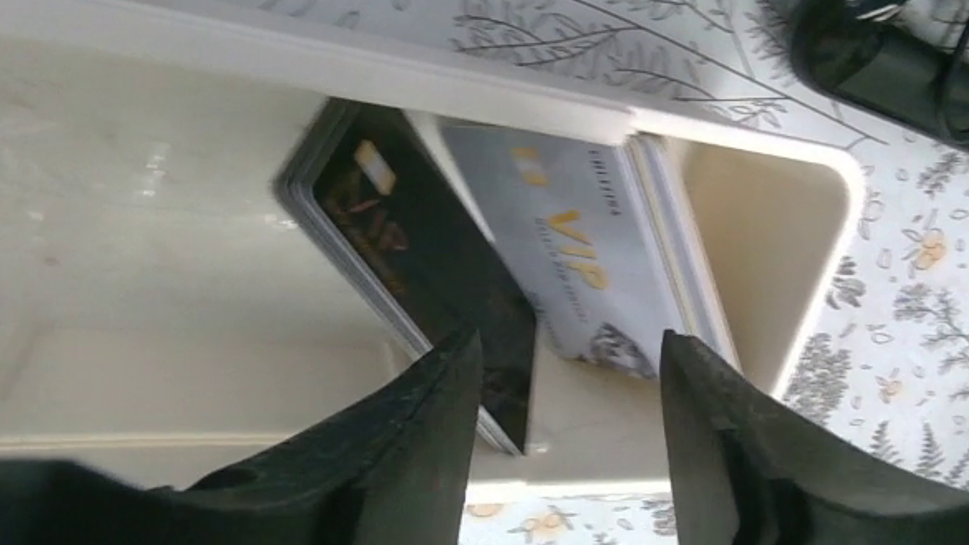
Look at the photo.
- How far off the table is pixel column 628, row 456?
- 54 millimetres
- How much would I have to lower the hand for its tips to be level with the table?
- 67 millimetres
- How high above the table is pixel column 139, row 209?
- 0 millimetres
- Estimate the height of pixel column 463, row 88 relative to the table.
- 63 millimetres
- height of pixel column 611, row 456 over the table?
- 53 millimetres
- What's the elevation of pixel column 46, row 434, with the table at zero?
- 43 millimetres
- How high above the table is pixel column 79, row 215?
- 0 millimetres
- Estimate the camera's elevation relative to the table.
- 183 millimetres
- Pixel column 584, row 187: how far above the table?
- 41 millimetres
